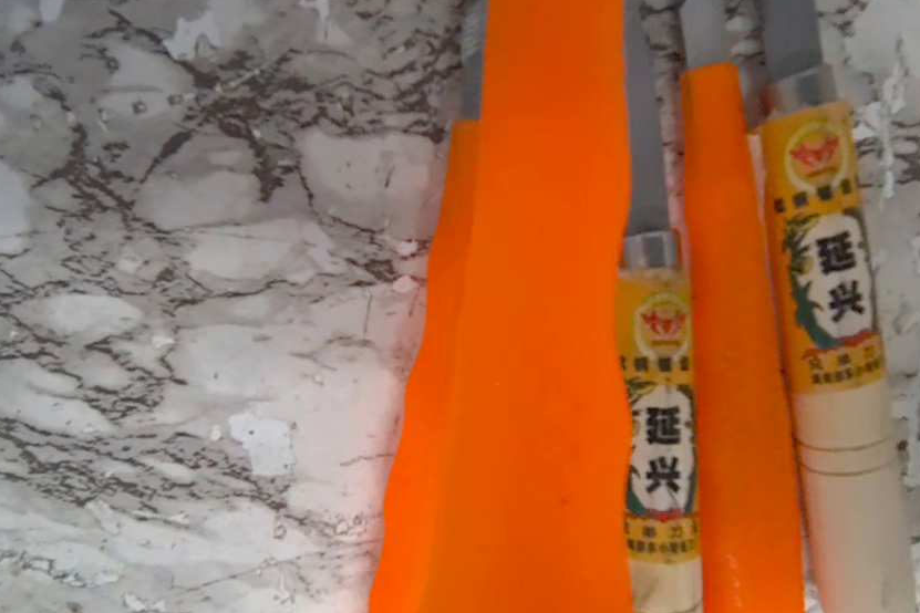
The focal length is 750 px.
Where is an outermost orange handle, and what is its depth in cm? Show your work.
Pixel: (750, 464)
Edge pixels: (695, 372), (780, 367)
Apparent size = sqrt((780 - 695)^2 + (372 - 367)^2) = 85 px
Real size: about 2.2 cm
Depth = focal length * real size / apparent size = 750 * 2.2 / 85 = 19.4 cm
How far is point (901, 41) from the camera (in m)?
0.19
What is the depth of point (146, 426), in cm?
17.9
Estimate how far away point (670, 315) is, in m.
0.17
